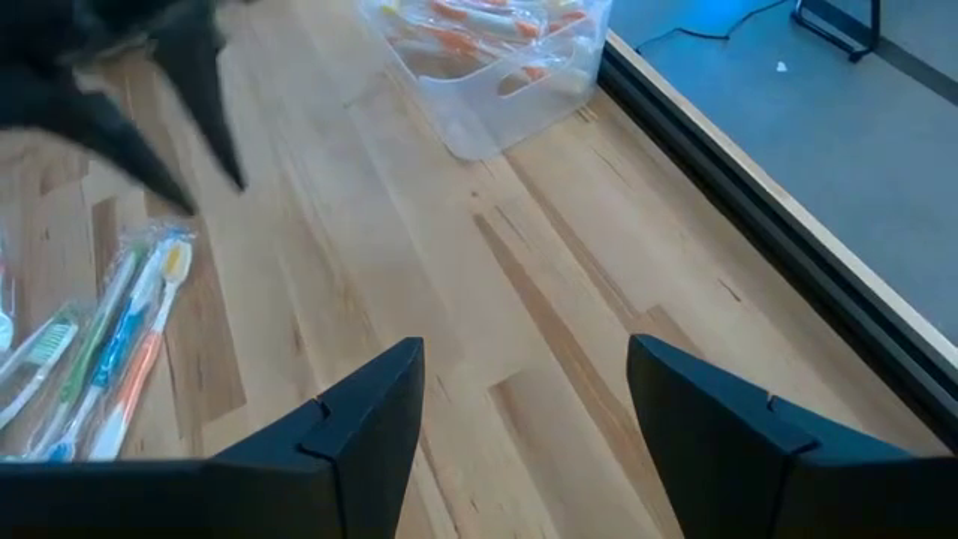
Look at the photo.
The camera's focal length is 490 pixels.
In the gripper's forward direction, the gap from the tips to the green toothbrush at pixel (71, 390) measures 16.5 centimetres.
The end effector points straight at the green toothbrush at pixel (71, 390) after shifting 28.1 centimetres left and 12.6 centimetres down.
